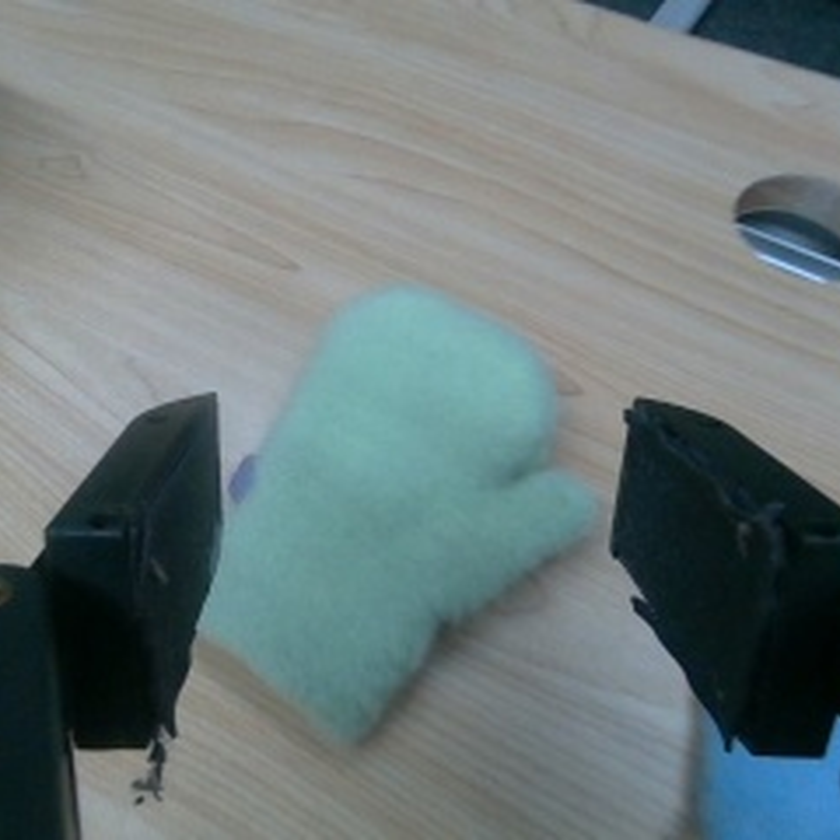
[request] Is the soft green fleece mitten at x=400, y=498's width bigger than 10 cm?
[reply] no
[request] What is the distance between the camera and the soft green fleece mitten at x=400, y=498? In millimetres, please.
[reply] About 187 mm from the camera.
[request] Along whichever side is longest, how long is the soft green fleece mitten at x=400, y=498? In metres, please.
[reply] Looks like 0.107 m.
